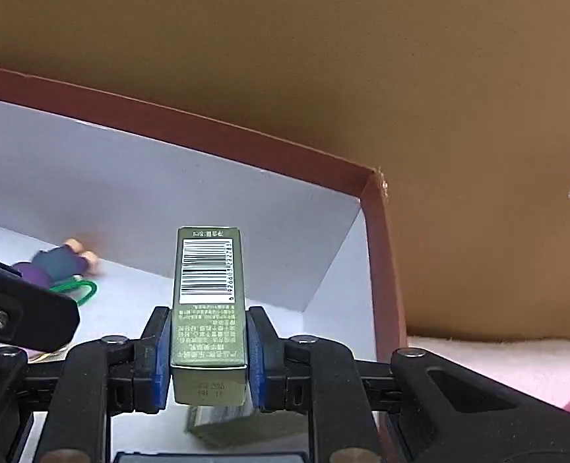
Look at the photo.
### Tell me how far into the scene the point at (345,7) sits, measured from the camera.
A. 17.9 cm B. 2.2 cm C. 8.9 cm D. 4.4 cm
A

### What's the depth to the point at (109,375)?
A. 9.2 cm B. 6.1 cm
A

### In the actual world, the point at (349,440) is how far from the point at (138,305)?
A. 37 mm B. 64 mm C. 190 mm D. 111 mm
C

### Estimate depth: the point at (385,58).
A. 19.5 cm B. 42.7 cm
A

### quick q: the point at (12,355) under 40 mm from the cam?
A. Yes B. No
B

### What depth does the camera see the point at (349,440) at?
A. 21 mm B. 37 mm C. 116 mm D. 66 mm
D

